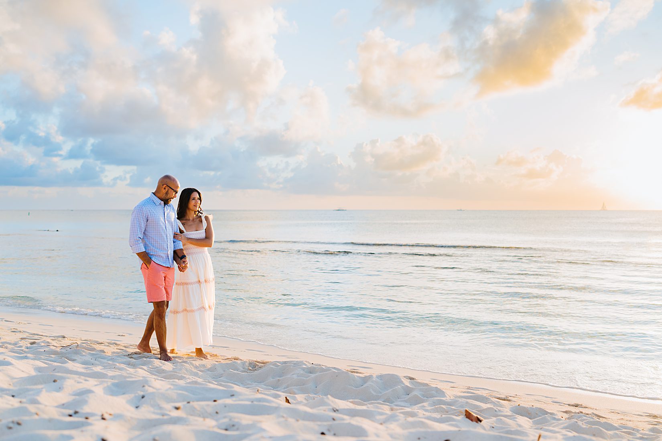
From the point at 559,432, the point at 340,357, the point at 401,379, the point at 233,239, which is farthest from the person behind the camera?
the point at 233,239

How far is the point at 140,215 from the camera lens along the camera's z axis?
502 centimetres

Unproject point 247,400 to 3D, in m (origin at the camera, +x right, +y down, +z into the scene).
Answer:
(-0.70, 1.51, 3.47)

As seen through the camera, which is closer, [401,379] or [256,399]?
[256,399]

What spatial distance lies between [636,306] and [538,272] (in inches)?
296

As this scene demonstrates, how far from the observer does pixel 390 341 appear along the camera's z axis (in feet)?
26.0

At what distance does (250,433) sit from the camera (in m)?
2.76

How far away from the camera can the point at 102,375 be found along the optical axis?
403 centimetres

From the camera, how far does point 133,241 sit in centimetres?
499

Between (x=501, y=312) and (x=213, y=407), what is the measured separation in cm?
886

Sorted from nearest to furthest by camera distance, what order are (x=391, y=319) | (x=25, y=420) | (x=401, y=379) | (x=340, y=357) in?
(x=25, y=420), (x=401, y=379), (x=340, y=357), (x=391, y=319)

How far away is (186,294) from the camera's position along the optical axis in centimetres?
553

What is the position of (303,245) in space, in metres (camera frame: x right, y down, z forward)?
(-2.34, 2.10, 35.09)

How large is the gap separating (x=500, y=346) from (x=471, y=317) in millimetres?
2126

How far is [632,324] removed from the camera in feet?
29.9

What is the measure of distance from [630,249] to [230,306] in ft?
104

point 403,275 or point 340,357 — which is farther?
point 403,275

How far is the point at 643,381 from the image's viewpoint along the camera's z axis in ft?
19.6

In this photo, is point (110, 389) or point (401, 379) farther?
point (401, 379)

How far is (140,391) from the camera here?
3.50 meters

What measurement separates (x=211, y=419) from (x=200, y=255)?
2958 millimetres

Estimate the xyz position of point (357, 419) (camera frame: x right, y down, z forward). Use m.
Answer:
(0.21, 1.53, 3.18)

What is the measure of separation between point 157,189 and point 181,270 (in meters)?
1.11
